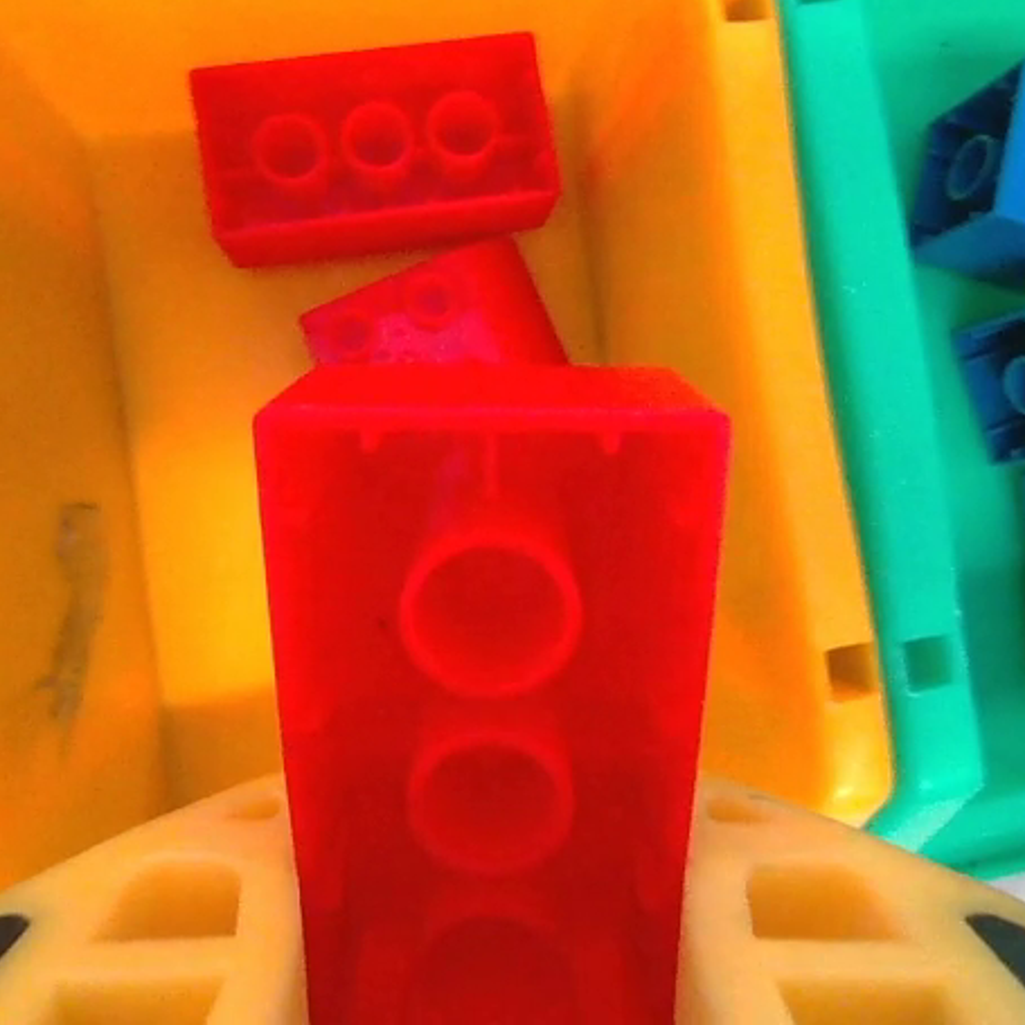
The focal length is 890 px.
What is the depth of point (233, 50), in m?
0.157
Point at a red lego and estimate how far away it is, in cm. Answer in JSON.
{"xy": [467, 305], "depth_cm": 16.4}
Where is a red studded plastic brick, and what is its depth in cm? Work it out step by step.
Pixel: (402, 147)
Endpoints: (202, 170), (549, 130)
Size in pixels = √((549 - 202)² + (170 - 130)²) = 349 px
Physical size ≈ 6.2 cm
Depth = focal length × physical size / size in pixels = 890 × 6.2 / 349 = 15.8 cm
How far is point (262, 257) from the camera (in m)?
0.168
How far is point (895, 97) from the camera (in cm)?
19.1
